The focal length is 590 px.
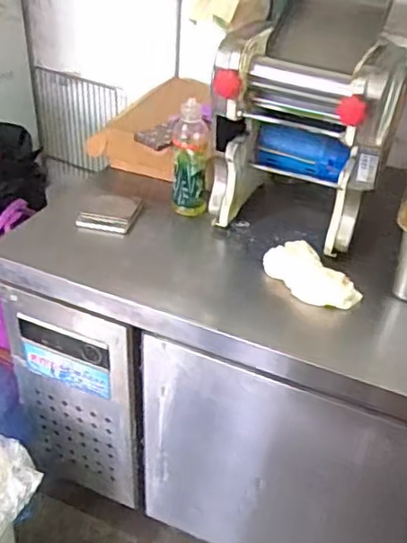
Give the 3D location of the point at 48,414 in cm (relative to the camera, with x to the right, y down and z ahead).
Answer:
(-33.5, 31.2, 129.3)

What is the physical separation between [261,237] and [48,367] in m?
0.506

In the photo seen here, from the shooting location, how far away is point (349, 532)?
1.352m

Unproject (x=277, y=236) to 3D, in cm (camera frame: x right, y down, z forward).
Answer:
(15.1, -7.0, 120.8)

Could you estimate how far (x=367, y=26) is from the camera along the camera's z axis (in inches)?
45.69

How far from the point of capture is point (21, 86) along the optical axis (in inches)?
72.70

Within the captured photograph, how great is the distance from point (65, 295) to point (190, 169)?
34.9cm

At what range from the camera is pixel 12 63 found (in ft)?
5.870

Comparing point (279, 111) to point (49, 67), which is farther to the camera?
point (49, 67)

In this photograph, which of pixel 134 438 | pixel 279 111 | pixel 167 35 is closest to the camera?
pixel 279 111

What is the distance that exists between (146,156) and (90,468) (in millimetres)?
725

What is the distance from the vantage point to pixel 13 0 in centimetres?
174.3

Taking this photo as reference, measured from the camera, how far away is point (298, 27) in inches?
45.63

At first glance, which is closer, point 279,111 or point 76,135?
point 279,111

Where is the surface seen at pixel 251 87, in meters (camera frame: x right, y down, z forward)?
(0.086, -0.327, 1.077)

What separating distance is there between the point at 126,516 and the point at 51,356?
1.717 ft

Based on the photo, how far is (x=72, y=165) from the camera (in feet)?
6.572

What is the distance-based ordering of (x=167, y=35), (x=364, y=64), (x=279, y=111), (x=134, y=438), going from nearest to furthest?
(x=364, y=64) < (x=279, y=111) < (x=134, y=438) < (x=167, y=35)

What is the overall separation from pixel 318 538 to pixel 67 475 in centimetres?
62.9

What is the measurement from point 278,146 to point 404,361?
48.2 centimetres

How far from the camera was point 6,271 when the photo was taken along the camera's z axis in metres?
1.124

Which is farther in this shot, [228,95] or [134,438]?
[134,438]

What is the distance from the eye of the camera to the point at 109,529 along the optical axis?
56.81 inches
